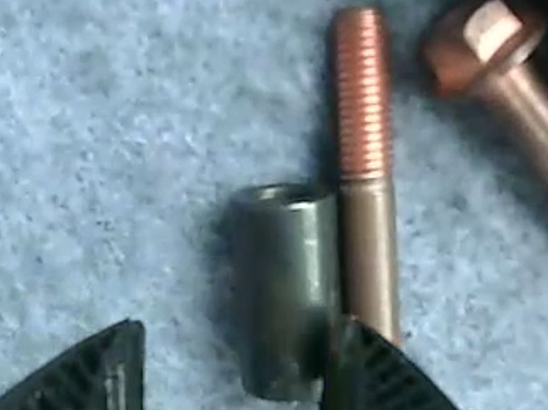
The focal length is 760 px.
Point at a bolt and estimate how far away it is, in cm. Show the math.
Position in the image: (370, 275)
Edge pixels: (358, 7), (374, 328)
Span in pixels = √((374 − 358)² + (328 − 7)²) = 321 px
True span ≈ 5.4 cm
Distance from the camera = focal length × true span / span in pixels = 760 × 5.4 / 321 = 12.8 cm
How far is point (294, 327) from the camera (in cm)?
12.9
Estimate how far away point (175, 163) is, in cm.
13.3
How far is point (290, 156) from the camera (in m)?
0.132
